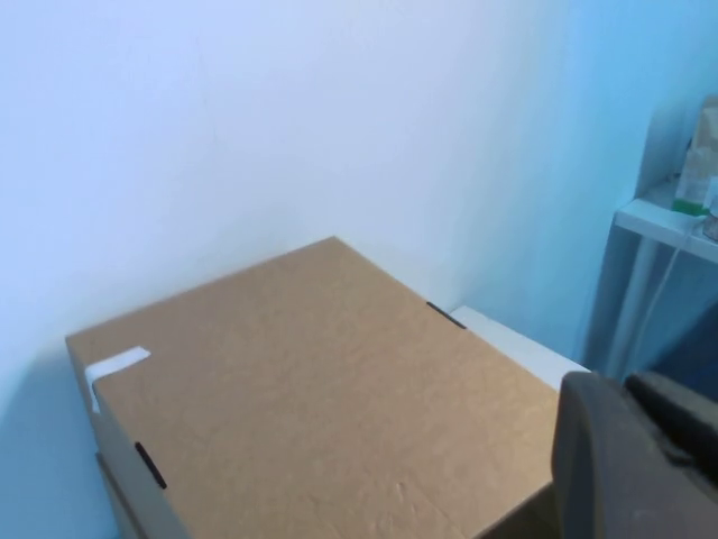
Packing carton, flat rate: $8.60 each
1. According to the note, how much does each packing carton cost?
Each packing carton costs $8.60.
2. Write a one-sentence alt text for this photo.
A large brown cardboard box sits against a pale wall, with part of a dark gripper at the lower right.
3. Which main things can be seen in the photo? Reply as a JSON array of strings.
["cardboard box", "wall", "white tape or label", "shelf", "clear container", "dark gripper"]
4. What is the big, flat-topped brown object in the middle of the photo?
A cardboard box
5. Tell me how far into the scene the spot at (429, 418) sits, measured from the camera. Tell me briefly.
Around 16.7 inches.
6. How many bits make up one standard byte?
Eight bits
